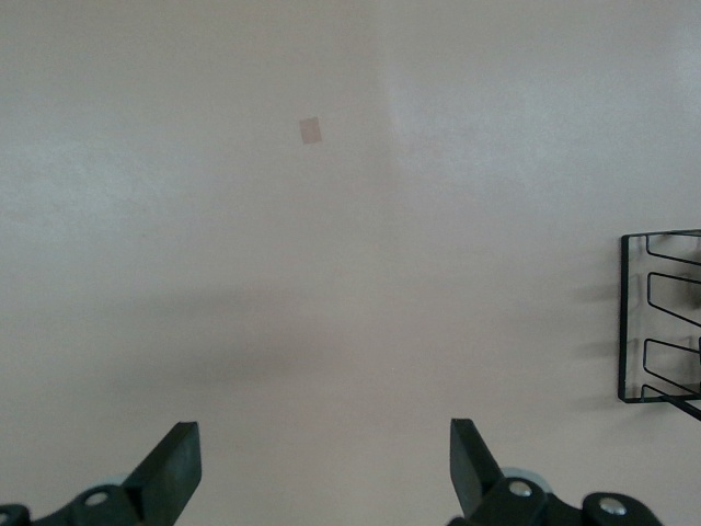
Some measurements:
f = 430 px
Query: Depth to the surface at (182, 413), please.
Result: about 22.9 inches
Query: Along the viewing direction, how far away is the surface at (460, 500)?
Result: about 5.3 inches
Query: What's the z-distance of the surface at (138, 252) from the camera?
Result: about 21.7 inches
Query: What is the distance between the camera and the surface at (4, 372)?
Result: about 22.6 inches
Query: Range to the surface at (251, 464)?
Result: about 23.3 inches
